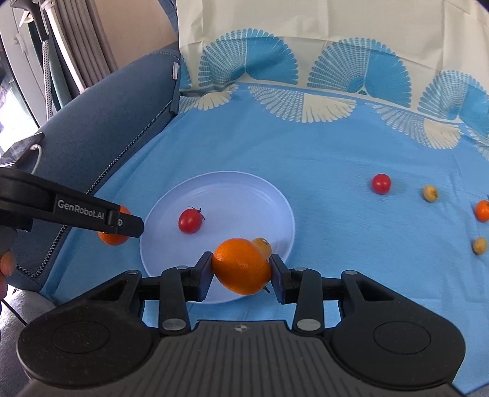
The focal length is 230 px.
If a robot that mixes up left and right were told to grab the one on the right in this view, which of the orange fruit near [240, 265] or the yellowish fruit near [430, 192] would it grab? The orange fruit
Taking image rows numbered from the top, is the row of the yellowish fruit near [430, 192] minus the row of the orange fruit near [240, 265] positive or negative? Negative
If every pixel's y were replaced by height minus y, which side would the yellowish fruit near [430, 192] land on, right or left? Right
